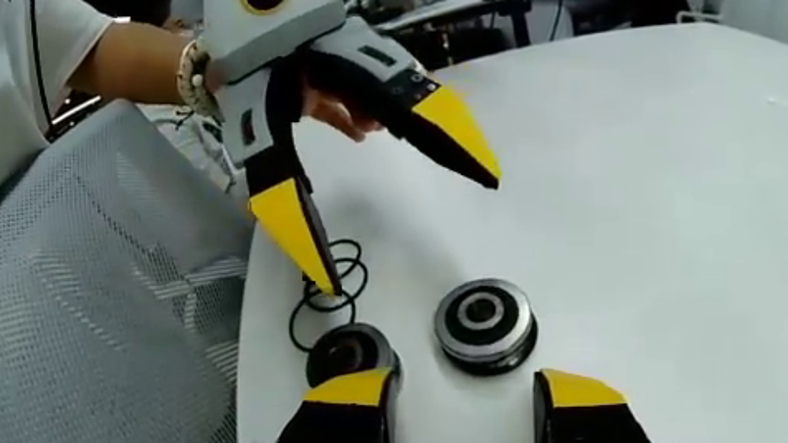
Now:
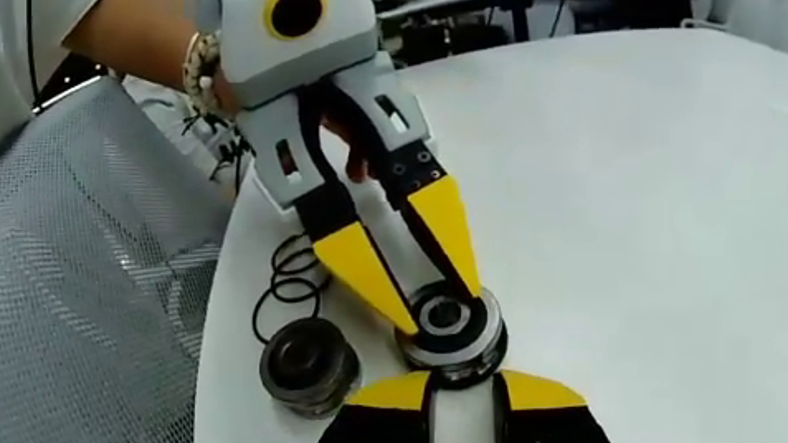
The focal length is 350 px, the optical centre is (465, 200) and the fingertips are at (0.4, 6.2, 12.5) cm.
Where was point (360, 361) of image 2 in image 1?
[401, 360]
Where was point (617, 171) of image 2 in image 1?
[627, 170]
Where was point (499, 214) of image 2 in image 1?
[521, 217]
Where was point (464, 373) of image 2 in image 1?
[504, 364]
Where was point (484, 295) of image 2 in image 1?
[515, 291]
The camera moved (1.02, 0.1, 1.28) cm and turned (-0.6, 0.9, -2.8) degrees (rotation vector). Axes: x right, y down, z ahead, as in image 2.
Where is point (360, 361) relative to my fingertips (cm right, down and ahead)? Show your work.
Match in image 1: (401, 360)
Lens distortion: too large to triangulate
Estimated depth ≈ 13.7 cm
Right of the camera ≈ -4.6 cm
Down from the camera ≈ 7.0 cm
From the fingertips = (right, down, depth) − fingertips = (-4.6, 7.0, 13.7) − (0.4, 6.2, 12.5) = (-5.0, 0.8, 1.2) cm
Between the fingers? maybe
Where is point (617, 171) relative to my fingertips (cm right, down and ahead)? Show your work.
Match in image 1: (627, 170)
Lens distortion: small
Without the rotation = (627, 170) rotated by (0.6, -0.9, 2.8) degrees = (622, 174)
Shift in x = 622 − 617 = 5 px, too small to triangulate
Estimated depth ≈ 22.4 cm
Right of the camera ≈ 10.4 cm
Down from the camera ≈ -2.0 cm
From the fingertips = (right, down, depth) − fingertips = (10.4, -2.0, 22.4) − (0.4, 6.2, 12.5) = (10.0, -8.2, 9.9) cm
Between the fingers? no
